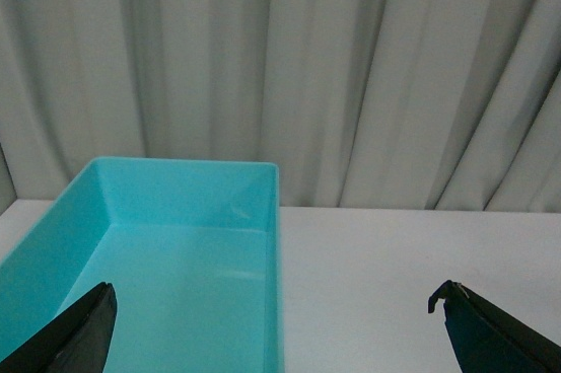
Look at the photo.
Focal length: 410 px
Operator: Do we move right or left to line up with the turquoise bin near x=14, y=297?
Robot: Looks like left.
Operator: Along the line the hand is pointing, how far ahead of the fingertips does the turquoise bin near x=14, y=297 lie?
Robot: Roughly 18.7 centimetres.
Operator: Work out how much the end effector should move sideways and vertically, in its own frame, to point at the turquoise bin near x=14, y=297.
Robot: Shift 20.4 centimetres left and 18.2 centimetres down.
